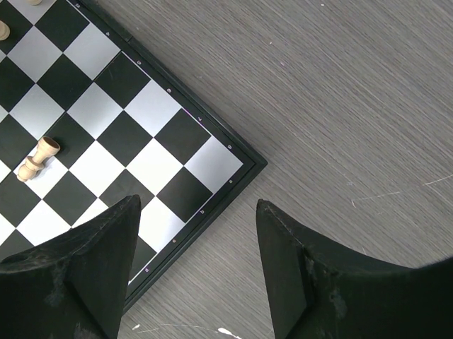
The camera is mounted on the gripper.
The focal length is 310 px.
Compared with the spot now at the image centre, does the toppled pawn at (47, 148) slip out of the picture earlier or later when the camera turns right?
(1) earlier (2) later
1

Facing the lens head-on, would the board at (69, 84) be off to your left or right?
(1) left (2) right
2

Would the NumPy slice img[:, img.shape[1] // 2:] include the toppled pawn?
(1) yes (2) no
2

